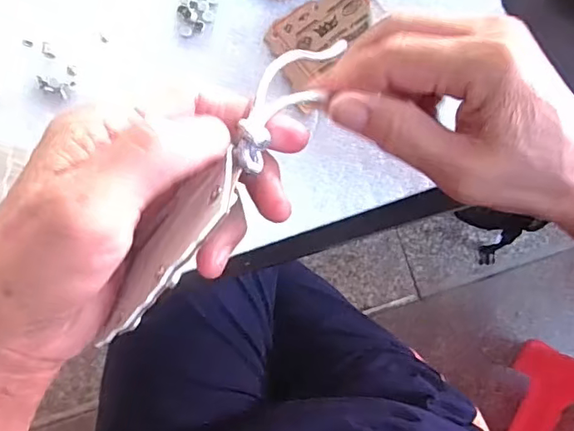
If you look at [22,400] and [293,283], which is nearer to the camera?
[22,400]

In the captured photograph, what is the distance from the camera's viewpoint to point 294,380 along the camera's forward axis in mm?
468

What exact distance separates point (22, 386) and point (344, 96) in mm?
168

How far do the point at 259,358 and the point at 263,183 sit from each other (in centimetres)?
29.2

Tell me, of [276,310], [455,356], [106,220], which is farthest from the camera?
[455,356]

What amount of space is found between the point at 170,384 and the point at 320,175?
0.804 ft

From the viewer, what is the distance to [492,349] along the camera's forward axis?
1.021m

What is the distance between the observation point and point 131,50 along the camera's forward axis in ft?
1.093

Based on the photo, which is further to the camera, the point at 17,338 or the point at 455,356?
the point at 455,356

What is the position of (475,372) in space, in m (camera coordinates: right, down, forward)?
(0.368, 0.305, 1.012)

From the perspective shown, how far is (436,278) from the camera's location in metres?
1.058

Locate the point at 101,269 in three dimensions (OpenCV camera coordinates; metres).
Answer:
(-0.058, 0.018, 0.181)

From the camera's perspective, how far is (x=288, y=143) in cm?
22.1

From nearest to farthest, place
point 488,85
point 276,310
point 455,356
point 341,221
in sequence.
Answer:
1. point 488,85
2. point 341,221
3. point 276,310
4. point 455,356

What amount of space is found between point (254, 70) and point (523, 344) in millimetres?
907

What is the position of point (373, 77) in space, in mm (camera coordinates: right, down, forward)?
(37, -57, 225)

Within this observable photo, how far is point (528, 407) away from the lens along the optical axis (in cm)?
87.2

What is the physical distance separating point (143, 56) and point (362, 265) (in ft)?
2.617

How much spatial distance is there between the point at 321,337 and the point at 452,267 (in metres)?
0.643

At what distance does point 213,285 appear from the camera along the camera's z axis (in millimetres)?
469

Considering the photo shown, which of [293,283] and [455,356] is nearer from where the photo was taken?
[293,283]

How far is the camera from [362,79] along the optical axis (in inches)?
8.99

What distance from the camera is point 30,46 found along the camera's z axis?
0.334 m
